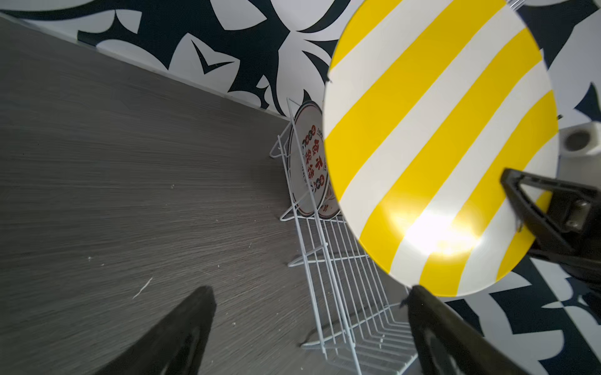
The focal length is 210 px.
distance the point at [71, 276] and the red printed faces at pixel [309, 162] 33.1 cm
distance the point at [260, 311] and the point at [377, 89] 30.7 cm
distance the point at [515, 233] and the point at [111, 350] 39.0 cm
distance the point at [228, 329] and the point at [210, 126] 32.2 cm
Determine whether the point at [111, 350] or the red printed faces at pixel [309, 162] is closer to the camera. The point at [111, 350]
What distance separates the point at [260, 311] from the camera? 30.4 cm
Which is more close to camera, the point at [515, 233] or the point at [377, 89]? The point at [377, 89]
